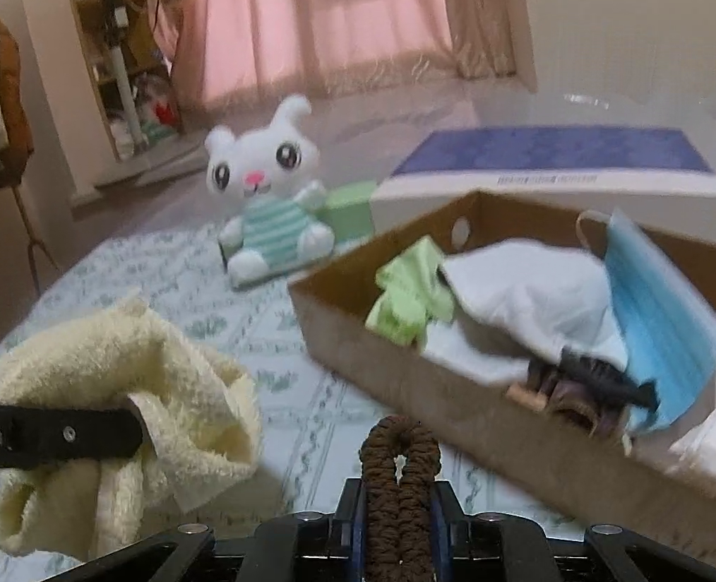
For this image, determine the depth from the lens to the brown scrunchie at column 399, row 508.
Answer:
In camera coordinates, the brown scrunchie at column 399, row 508 has a depth of 11.6 cm.
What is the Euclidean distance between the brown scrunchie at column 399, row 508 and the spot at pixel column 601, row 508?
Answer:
As the crow flies, the brown scrunchie at column 399, row 508 to the spot at pixel column 601, row 508 is 14.1 cm.
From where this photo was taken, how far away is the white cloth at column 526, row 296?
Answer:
The camera is separated from the white cloth at column 526, row 296 by 29.6 cm.
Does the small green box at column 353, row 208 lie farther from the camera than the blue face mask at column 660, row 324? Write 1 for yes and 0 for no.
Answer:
1
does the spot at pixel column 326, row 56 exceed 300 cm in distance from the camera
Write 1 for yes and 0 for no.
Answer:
0
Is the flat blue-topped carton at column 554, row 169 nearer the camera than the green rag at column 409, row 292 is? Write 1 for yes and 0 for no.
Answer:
0
